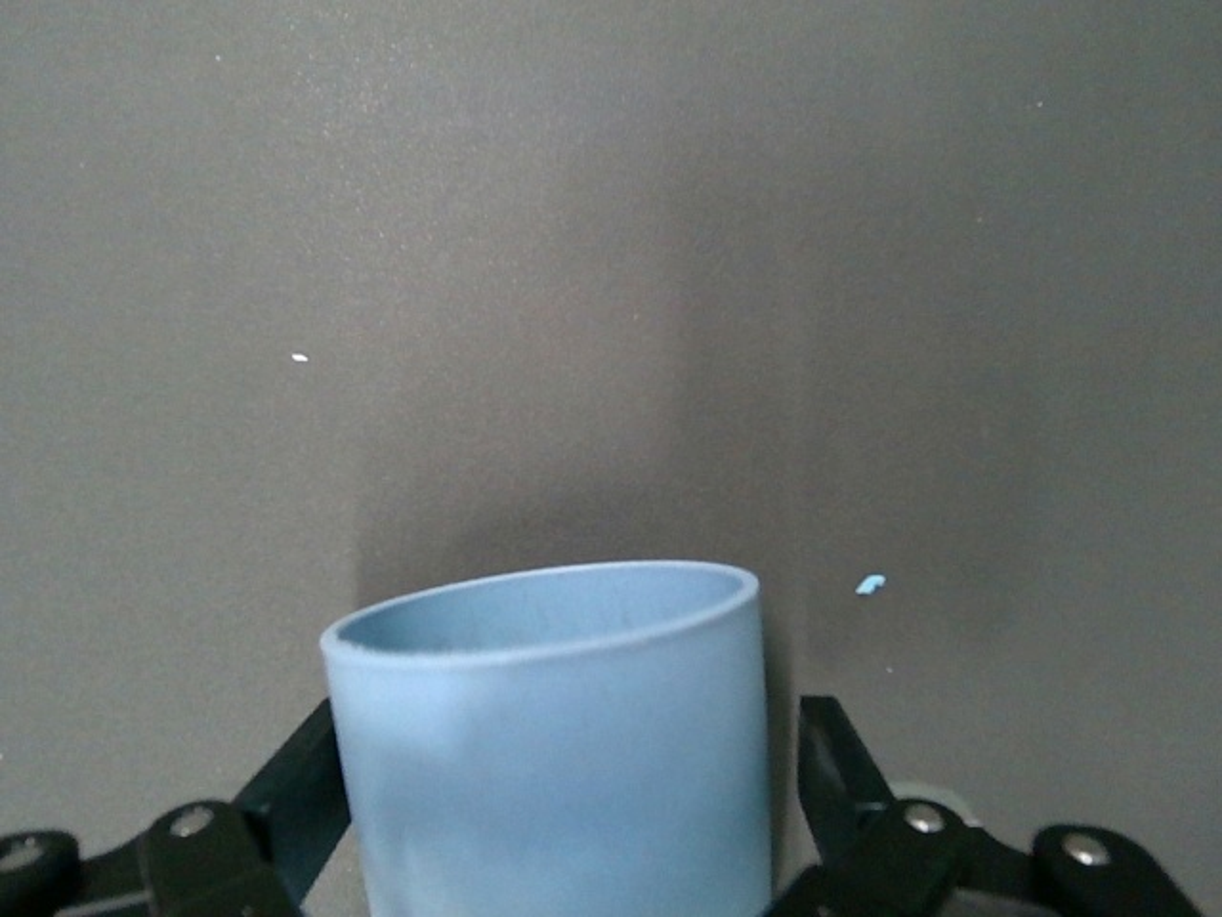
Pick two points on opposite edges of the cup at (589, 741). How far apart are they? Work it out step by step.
Physical span ≈ 7.8 cm
Edge pixels: (340, 750), (764, 736)
Apparent span = sqrt((764 - 340)^2 + (750 - 736)^2) = 424 px
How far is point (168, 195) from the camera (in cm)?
18.4
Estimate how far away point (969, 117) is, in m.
0.19
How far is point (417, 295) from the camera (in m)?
0.18
